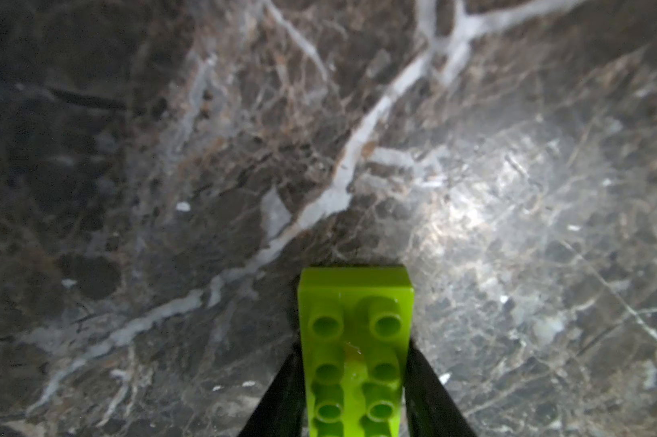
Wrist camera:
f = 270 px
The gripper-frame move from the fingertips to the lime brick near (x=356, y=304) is 0.001 m to the right, 0.032 m up and 0.006 m back.
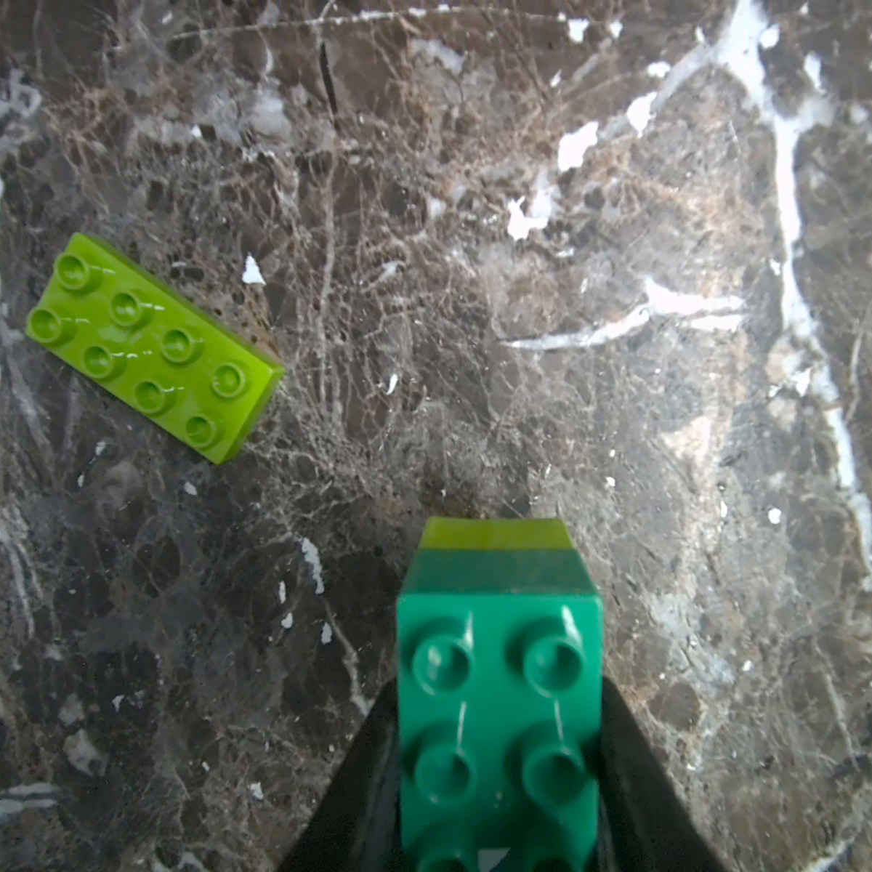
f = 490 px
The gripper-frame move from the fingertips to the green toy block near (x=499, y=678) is 0.002 m to the right, 0.027 m up and 0.016 m back.
